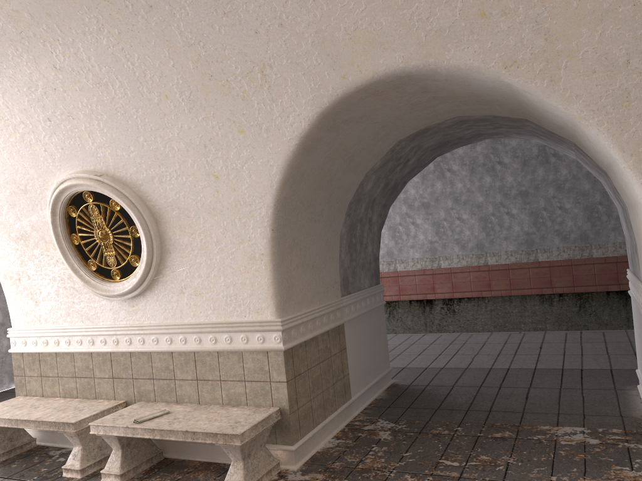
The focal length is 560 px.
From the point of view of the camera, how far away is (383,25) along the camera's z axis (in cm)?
333

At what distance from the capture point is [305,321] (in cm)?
488

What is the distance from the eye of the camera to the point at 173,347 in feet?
16.4

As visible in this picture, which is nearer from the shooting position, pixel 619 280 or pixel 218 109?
pixel 218 109

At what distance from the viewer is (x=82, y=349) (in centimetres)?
547

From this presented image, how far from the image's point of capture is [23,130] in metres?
4.76

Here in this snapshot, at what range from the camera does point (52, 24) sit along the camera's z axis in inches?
151

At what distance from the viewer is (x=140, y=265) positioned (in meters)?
4.96

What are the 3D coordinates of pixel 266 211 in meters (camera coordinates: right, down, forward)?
(-0.43, -0.23, 4.37)

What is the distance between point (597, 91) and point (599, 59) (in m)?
0.18

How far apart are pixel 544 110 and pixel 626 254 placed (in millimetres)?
8156

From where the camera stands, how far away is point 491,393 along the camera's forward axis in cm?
604

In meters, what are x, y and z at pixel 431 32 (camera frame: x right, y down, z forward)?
(0.65, -1.23, 3.28)

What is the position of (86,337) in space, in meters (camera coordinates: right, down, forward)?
(-2.30, 0.95, 5.46)

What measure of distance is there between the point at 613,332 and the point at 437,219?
14.7 feet

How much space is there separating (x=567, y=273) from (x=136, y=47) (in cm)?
976

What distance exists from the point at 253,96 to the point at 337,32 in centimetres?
79

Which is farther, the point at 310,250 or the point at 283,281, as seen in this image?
the point at 310,250

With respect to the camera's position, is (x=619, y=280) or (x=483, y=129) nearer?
(x=483, y=129)

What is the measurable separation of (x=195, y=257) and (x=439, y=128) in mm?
2656

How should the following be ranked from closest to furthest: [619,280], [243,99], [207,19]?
1. [207,19]
2. [243,99]
3. [619,280]

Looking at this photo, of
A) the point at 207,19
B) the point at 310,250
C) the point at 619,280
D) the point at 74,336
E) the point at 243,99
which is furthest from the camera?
the point at 619,280

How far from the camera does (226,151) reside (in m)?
4.26
